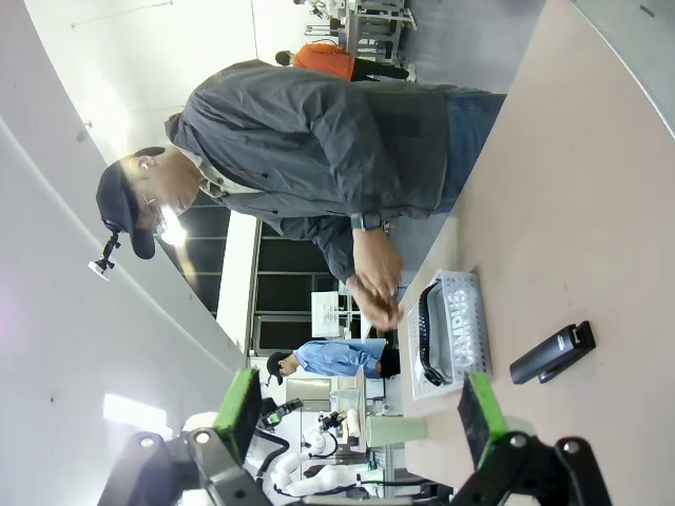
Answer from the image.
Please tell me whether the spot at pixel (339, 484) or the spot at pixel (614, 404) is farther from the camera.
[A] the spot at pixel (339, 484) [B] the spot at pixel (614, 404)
A
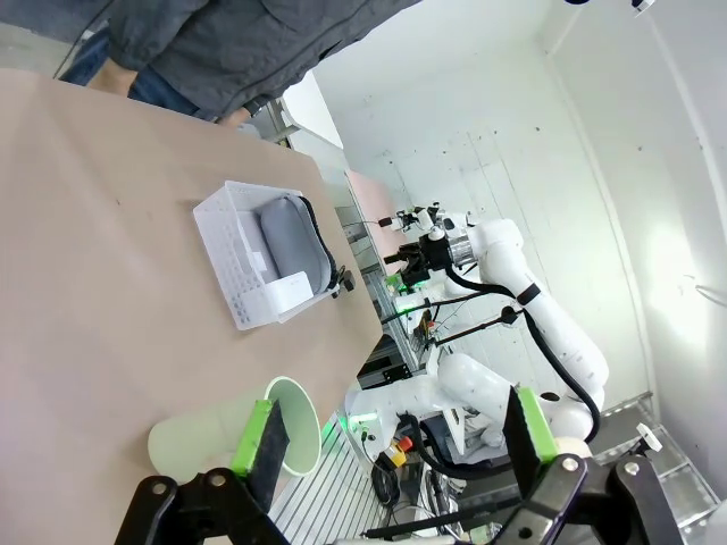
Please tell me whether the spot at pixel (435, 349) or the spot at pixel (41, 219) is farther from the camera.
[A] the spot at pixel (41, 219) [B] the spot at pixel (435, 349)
B
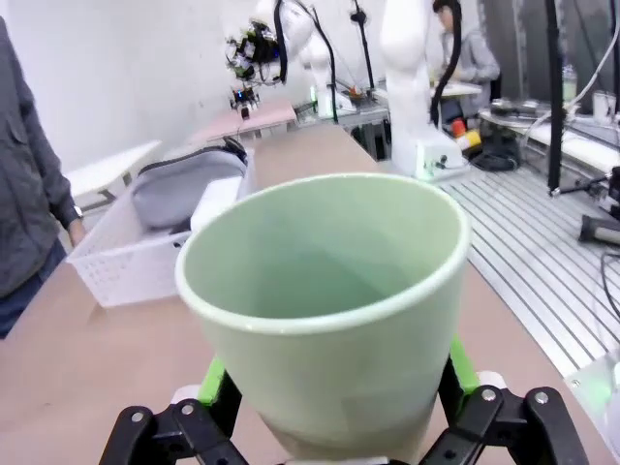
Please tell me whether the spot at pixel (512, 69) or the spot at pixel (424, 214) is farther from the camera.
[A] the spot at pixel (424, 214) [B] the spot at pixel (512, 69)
B
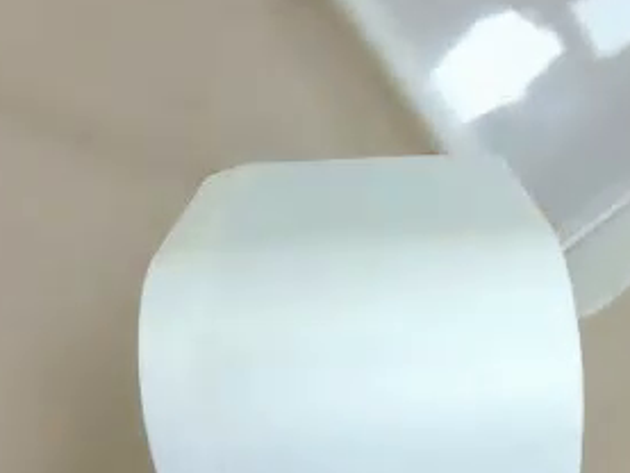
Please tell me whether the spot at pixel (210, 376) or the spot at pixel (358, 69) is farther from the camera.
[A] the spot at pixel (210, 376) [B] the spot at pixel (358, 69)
B
